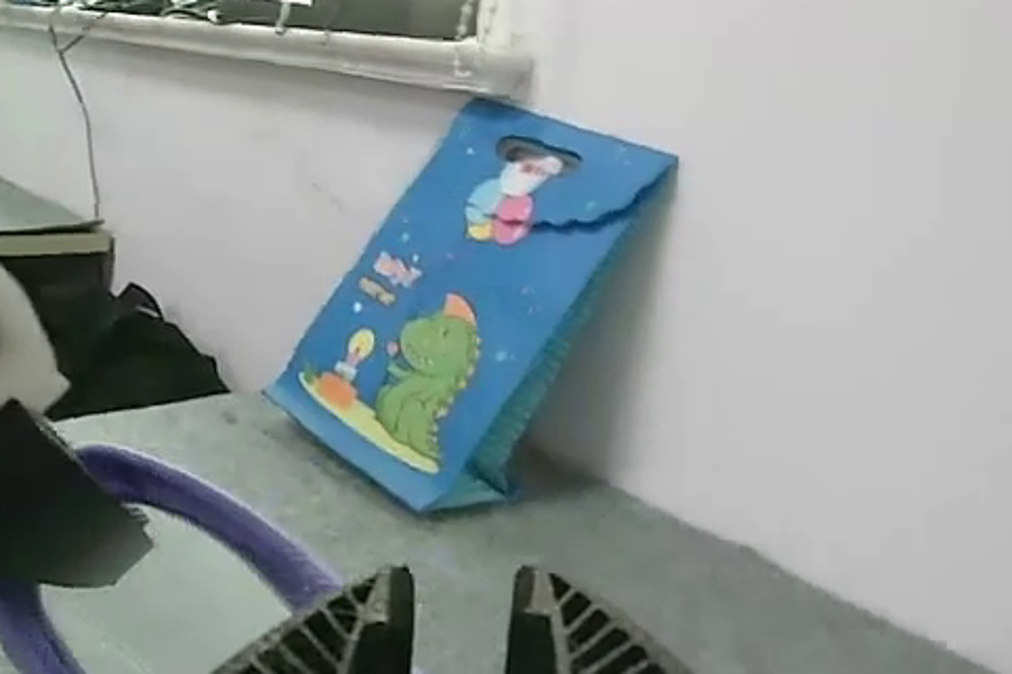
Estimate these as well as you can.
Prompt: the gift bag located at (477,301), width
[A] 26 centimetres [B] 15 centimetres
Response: A

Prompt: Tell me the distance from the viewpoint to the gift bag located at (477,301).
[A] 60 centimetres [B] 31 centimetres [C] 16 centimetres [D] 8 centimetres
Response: A

